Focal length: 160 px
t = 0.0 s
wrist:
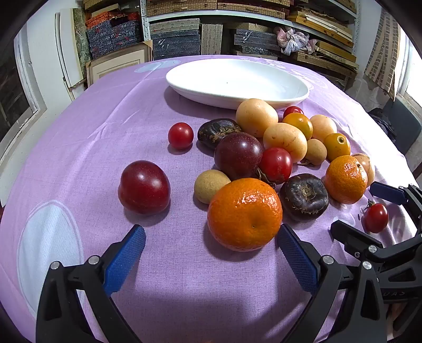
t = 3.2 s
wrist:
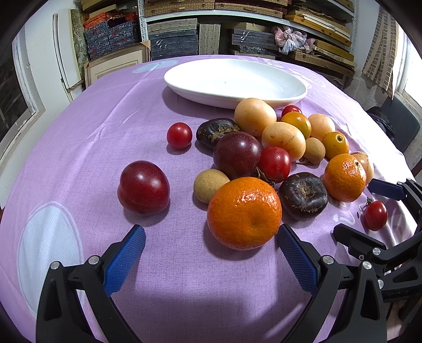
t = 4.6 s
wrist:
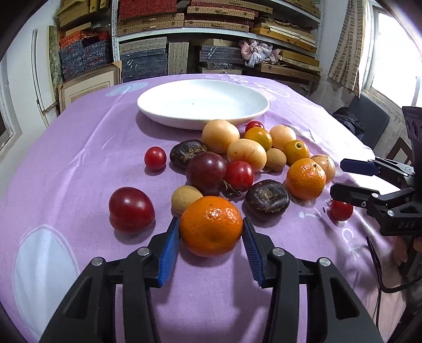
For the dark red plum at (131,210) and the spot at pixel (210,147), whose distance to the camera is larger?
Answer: The spot at pixel (210,147)
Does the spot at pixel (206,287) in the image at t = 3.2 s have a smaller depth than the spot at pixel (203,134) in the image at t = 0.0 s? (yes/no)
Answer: Yes
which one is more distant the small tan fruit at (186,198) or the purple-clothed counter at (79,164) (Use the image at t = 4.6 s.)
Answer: The purple-clothed counter
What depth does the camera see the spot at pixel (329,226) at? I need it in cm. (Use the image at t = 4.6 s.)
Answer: ~14.3 centimeters
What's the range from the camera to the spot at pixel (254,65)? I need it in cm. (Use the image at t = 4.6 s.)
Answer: ~111.4 centimeters
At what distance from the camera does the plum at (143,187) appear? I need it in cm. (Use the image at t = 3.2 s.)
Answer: ~9.6 centimeters
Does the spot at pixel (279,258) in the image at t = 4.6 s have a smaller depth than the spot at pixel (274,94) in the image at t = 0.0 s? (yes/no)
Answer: Yes
